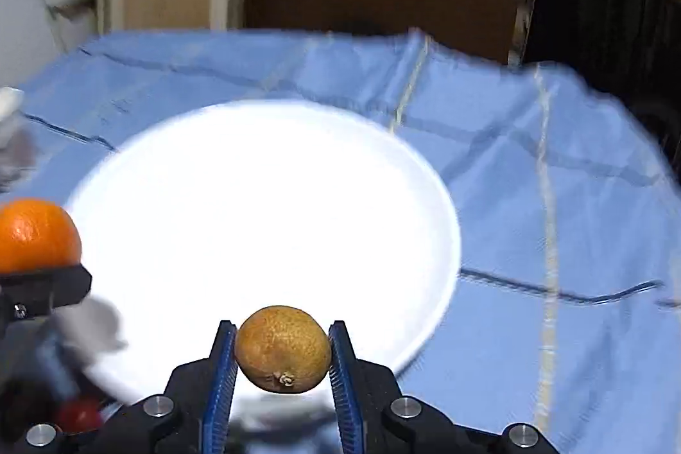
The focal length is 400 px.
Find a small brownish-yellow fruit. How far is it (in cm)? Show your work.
Pixel: (283, 357)
Edges: (283, 305), (283, 393)
Size in the image = 393 − 305 = 88 px
Real size ≈ 2.7 cm
Depth = focal length × real size / size in the image = 400 × 2.7 / 88 = 12.3 cm
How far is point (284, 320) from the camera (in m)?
0.118
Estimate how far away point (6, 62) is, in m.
1.060
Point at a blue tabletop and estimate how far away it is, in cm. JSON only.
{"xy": [570, 212], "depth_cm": 26.6}
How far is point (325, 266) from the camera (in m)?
0.244
